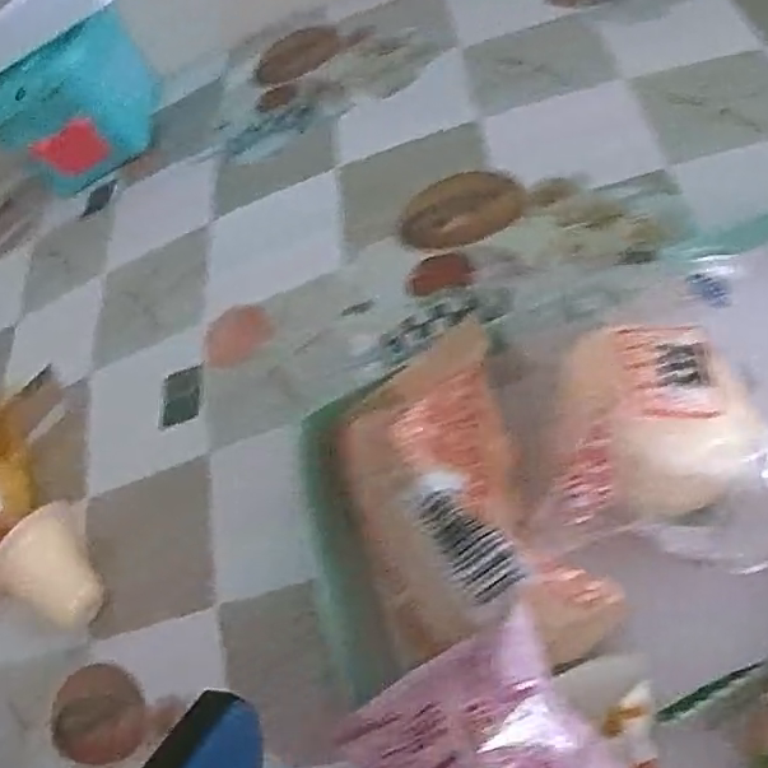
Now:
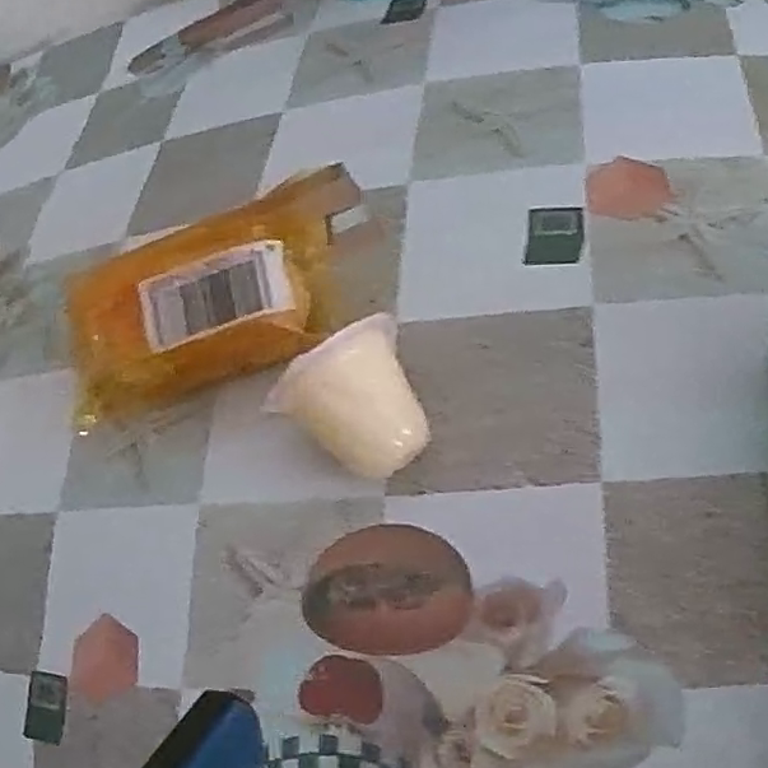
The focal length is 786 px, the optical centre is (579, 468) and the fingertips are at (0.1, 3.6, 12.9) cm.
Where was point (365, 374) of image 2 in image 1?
[41, 555]
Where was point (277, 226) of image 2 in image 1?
out of view
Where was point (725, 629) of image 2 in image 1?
[315, 716]
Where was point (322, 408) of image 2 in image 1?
[19, 588]
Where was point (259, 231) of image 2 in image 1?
out of view
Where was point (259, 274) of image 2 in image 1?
out of view
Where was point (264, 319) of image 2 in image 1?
out of view
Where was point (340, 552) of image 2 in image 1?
[67, 690]
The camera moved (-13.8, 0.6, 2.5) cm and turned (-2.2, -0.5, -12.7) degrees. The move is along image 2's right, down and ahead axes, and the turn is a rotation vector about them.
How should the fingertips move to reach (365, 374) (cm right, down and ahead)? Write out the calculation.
Same point in image 1: (41, 555)
Lens distortion: too large to triangulate
Estimated depth ≈ 21.2 cm
Right of the camera ≈ -6.0 cm
Down from the camera ≈ -2.6 cm
Offset = (right, down, depth) - fingertips = (-6.0, -2.6, 21.2) - (0.1, 3.6, 12.9) = (-6.1, -6.2, 8.3) cm
Between the fingers? no
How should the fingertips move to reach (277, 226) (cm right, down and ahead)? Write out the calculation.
Same point in image 1: out of view, so can't triangulate
Estimated depth ≈ 23.2 cm
Right of the camera ≈ -9.8 cm
Down from the camera ≈ -7.9 cm
Offset = (right, down, depth) - fingertips = (-9.8, -7.9, 23.2) - (0.1, 3.6, 12.9) = (-9.9, -11.5, 10.3) cm
Between the fingers? no
